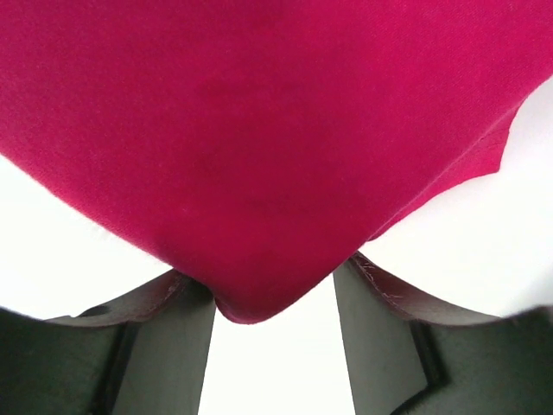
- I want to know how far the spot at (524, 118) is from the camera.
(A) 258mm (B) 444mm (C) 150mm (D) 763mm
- C
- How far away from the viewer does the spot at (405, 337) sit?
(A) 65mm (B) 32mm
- A
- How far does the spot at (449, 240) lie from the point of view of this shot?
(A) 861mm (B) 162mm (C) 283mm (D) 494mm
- B
